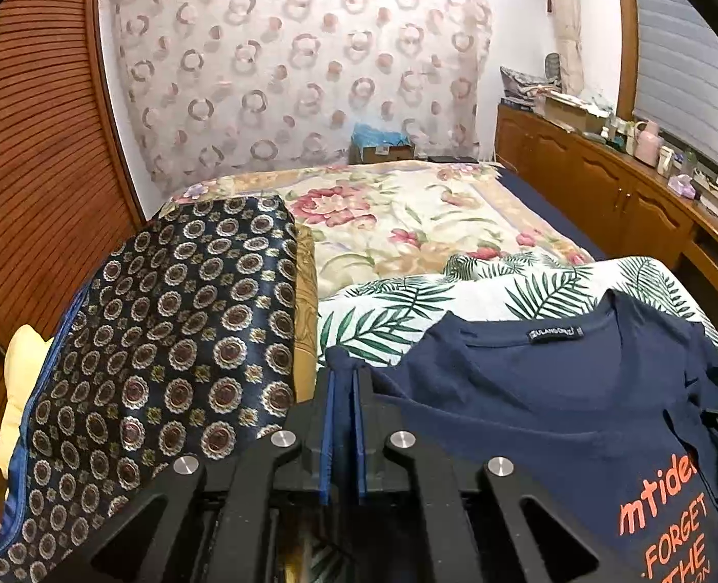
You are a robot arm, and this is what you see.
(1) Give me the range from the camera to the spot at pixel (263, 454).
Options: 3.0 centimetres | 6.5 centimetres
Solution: 6.5 centimetres
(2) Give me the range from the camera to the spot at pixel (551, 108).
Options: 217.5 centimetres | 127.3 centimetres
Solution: 127.3 centimetres
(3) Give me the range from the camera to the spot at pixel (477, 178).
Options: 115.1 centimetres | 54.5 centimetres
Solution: 115.1 centimetres
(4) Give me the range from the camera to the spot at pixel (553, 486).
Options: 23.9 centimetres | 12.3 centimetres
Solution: 12.3 centimetres
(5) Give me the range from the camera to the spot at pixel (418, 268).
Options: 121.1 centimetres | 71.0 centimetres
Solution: 71.0 centimetres
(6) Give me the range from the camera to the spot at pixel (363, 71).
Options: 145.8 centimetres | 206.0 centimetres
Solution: 145.8 centimetres
